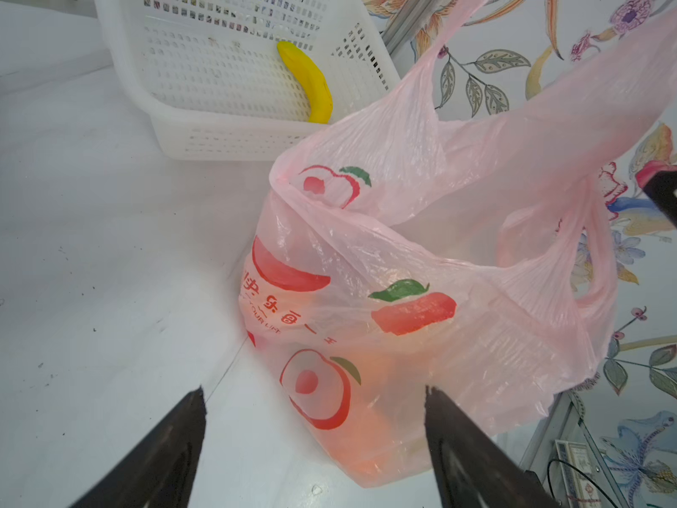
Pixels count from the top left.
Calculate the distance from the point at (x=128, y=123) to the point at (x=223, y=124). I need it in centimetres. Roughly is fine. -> Roughly 14 centimeters.
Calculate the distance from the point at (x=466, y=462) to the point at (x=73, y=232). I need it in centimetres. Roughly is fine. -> Roughly 30 centimeters.
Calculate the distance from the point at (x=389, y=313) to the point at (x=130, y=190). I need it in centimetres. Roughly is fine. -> Roughly 26 centimeters.
